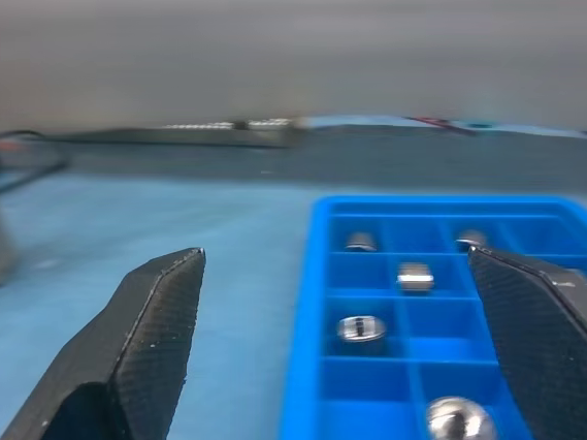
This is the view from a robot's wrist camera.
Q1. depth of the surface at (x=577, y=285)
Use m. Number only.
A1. 0.074

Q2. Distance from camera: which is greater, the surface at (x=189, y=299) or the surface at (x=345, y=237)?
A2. surface at (x=345, y=237)

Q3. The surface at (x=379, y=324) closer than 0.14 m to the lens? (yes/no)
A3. no

